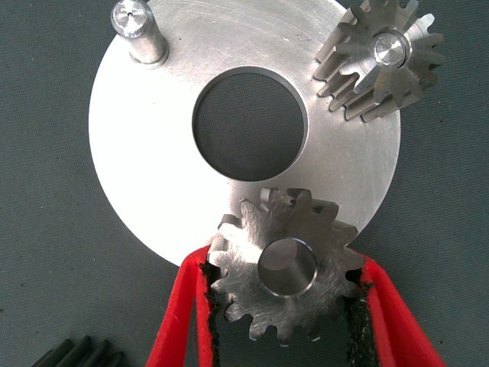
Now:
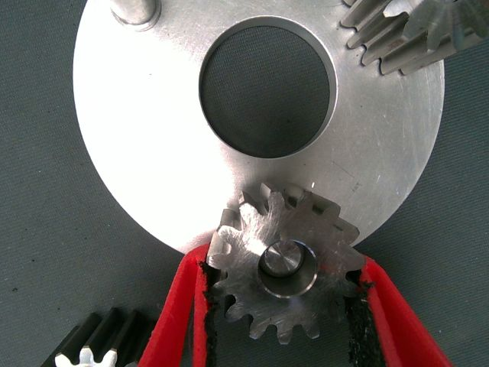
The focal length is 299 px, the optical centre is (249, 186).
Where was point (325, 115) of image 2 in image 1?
[298, 149]
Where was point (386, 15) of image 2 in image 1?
[341, 73]
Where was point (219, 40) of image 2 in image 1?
[213, 81]
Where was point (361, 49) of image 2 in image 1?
[330, 98]
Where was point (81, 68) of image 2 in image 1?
[98, 93]
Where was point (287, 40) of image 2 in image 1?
[270, 86]
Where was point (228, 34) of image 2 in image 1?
[220, 77]
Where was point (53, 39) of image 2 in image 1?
[79, 69]
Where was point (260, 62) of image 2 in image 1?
[246, 101]
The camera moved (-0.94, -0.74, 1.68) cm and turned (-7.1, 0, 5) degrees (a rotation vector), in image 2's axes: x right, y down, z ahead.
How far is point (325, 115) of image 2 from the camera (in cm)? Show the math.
Match in image 1: (298, 149)
Lens distortion: small
With the camera's turn undone = (298, 149) rotated by (7.1, 0, -5) degrees = (294, 106)
Disparity in x = 294 - 325 = -31 px
Pixels from centre = 294 - 249 = 45 px
Depth = (focal length * move right - pixels from centre * move ahead) / disparity = (299 * (-0.94) - 45 * 1.68) / (-31) = (-281.06 - 75.6) / (-31) = -356.66 / (-31) = 11.5 cm
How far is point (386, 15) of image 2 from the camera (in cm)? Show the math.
Match in image 1: (341, 73)
Lens distortion: small
With the camera's turn undone = (341, 73) rotated by (7.1, 0, -5) degrees = (334, 20)
Disparity in x = 334 - 386 = -52 px
Pixels from centre = 334 - 249 = 85 px
Depth = (focal length * move right - pixels from centre * move ahead) / disparity = (299 * (-0.94) - 85 * 1.68) / (-52) = (-281.06 - 142.8) / (-52) = -423.86 / (-52) = 8.2 cm
